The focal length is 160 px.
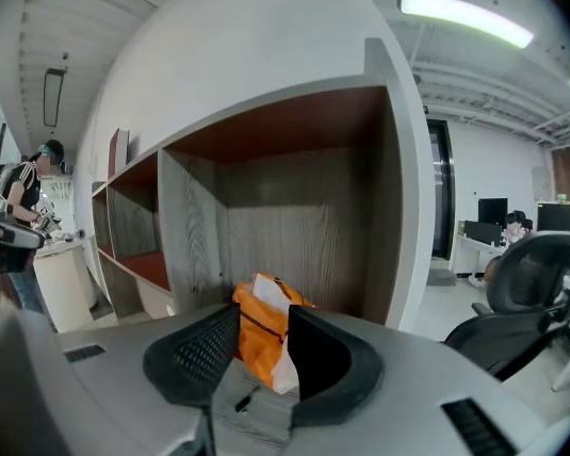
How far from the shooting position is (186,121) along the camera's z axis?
0.305 metres

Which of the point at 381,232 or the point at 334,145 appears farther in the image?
the point at 334,145

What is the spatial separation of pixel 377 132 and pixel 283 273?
0.794ft

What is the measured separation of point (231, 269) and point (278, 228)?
138 mm

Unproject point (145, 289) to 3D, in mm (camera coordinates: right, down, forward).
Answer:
(-573, 258, 500)

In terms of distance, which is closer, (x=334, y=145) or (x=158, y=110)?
(x=334, y=145)

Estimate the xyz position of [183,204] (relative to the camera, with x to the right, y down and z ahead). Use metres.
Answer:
(-0.147, -0.036, 0.206)

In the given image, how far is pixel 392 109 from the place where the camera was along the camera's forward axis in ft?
0.281

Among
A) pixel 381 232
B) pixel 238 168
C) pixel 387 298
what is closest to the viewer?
pixel 387 298

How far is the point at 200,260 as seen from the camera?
0.239 m

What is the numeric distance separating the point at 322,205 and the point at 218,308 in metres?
0.201

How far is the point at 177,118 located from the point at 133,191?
240 millimetres

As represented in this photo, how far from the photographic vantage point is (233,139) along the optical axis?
0.586 ft

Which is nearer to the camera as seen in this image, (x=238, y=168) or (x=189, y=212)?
(x=189, y=212)

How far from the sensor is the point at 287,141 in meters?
0.198

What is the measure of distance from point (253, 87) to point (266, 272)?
35.0cm

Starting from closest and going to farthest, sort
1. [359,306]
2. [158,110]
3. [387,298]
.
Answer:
1. [387,298]
2. [359,306]
3. [158,110]

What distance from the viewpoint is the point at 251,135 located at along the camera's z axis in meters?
0.175

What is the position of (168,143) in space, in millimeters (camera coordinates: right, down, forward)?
(-144, -109, 159)

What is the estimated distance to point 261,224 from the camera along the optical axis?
0.279m

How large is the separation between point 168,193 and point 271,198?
0.157 metres

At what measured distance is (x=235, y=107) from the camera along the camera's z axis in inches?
4.91

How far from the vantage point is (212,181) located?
0.856 feet
